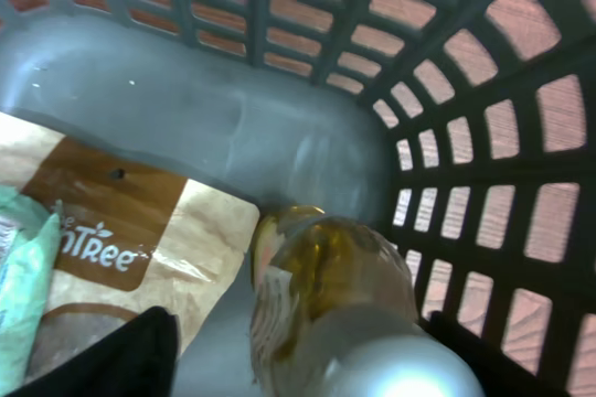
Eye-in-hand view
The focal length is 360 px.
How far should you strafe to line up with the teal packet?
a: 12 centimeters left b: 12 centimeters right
a: 12 centimeters left
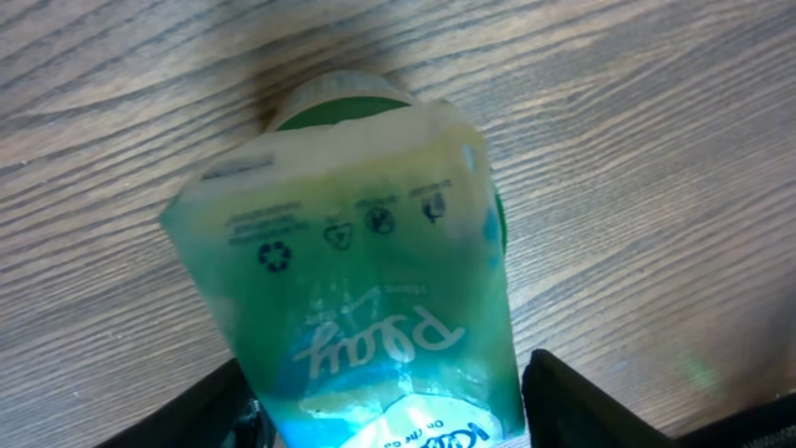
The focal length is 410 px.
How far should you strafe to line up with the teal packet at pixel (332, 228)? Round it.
1 centimeter left
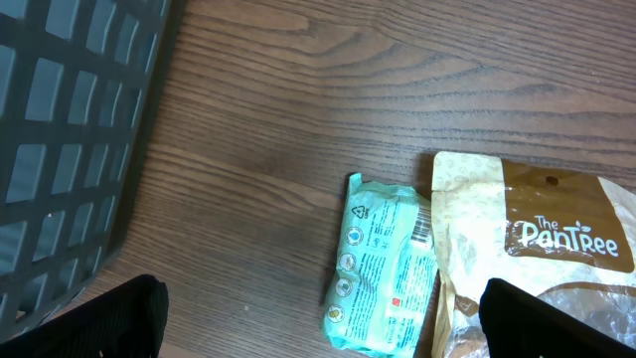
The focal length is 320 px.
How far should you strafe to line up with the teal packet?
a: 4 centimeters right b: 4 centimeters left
a: 4 centimeters right
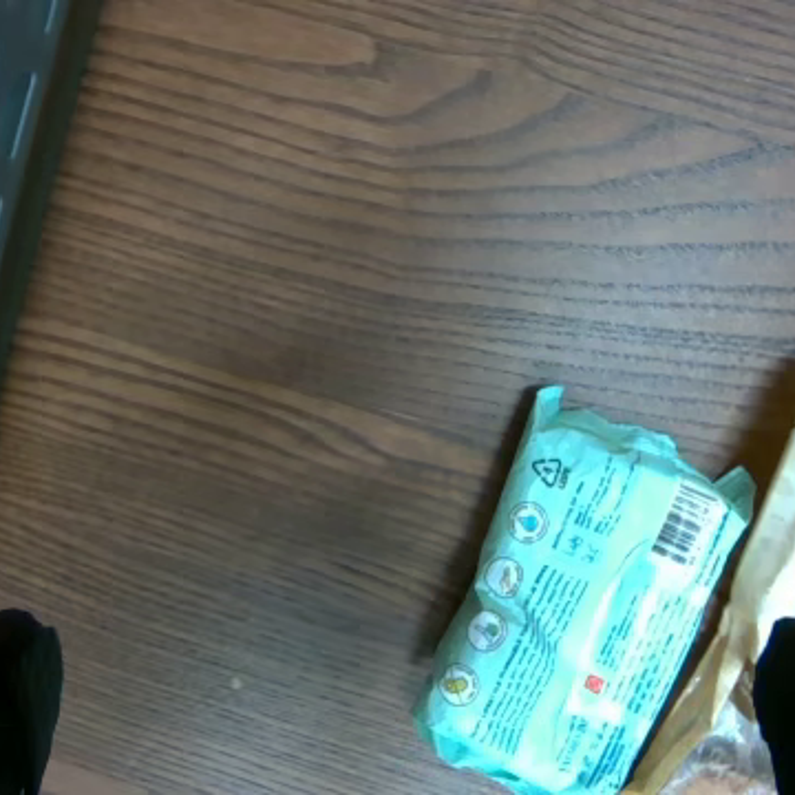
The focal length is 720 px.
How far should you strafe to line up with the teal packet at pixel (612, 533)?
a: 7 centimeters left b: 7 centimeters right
b: 7 centimeters right
